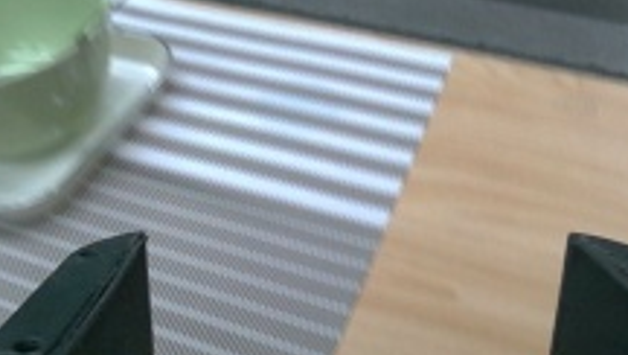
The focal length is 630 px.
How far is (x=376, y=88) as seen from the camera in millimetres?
376

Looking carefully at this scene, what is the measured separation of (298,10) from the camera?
62.40 inches

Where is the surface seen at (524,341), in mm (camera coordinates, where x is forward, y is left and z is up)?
(256, -86, -67)

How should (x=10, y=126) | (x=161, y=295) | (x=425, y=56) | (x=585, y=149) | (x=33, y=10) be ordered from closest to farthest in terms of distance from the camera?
1. (x=161, y=295)
2. (x=10, y=126)
3. (x=585, y=149)
4. (x=33, y=10)
5. (x=425, y=56)

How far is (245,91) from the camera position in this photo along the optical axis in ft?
1.234

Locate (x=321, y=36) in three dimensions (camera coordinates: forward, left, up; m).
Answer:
(0.415, -0.004, 0.090)

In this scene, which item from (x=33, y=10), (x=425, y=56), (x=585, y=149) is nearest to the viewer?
(x=585, y=149)

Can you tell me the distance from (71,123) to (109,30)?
51 millimetres

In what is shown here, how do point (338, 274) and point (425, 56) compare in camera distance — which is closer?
point (338, 274)

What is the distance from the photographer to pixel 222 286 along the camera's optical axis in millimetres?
277

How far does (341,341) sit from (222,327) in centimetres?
5.0

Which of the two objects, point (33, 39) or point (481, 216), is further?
point (33, 39)

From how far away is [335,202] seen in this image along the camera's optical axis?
0.312 meters

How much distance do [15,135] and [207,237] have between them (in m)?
0.107

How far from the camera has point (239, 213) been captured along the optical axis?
0.308 m

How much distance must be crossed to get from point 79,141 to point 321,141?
130 mm

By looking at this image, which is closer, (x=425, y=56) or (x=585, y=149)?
(x=585, y=149)

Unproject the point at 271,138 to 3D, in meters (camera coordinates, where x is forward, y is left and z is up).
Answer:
(0.347, 0.023, 0.021)

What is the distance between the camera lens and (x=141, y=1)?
1.485ft

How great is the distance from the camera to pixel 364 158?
0.334 meters

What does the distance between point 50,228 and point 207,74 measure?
0.138m

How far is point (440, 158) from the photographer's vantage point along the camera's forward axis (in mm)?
334

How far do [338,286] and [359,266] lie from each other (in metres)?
0.015
